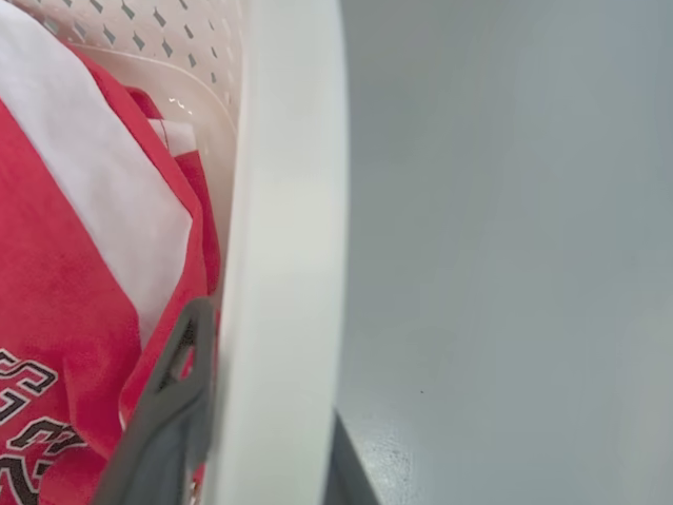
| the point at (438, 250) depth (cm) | 22.1 |
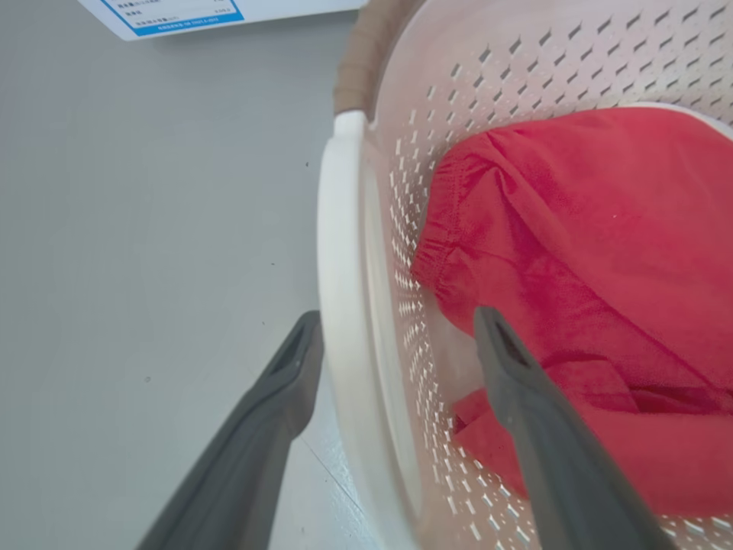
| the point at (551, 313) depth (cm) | 18.1 |
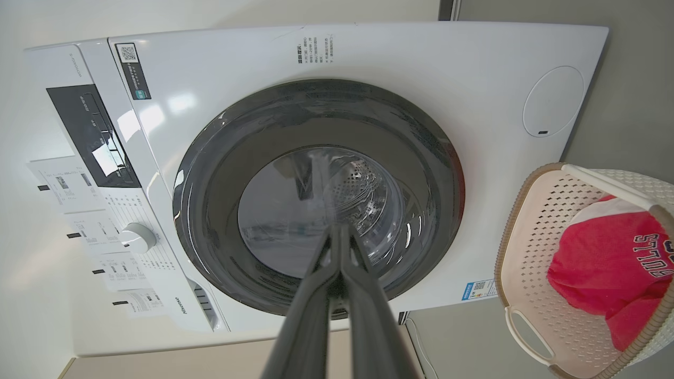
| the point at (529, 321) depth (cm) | 45.9 |
